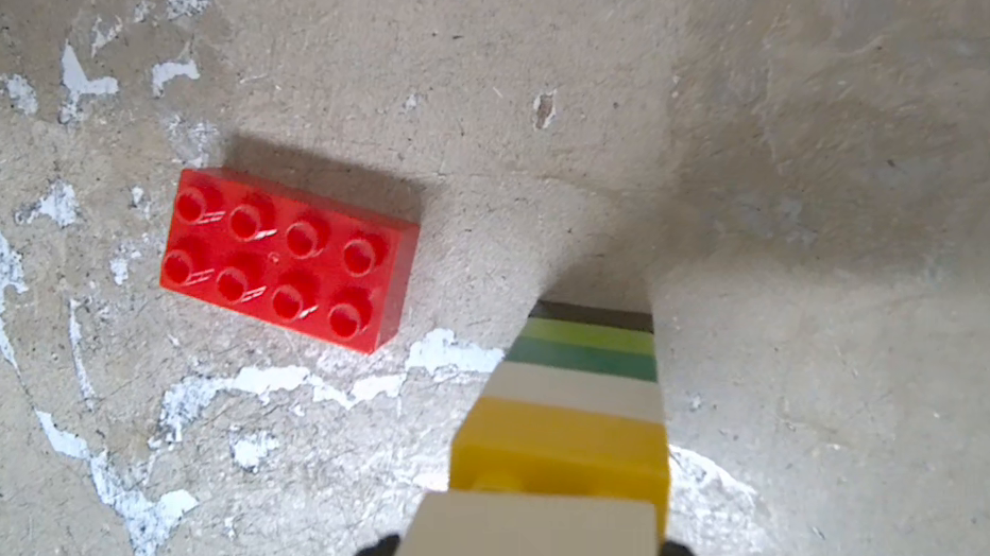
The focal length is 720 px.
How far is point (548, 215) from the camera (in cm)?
19.8
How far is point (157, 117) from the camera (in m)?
0.22
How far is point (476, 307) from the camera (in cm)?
20.3
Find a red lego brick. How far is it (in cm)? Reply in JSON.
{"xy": [274, 254], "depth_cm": 19.2}
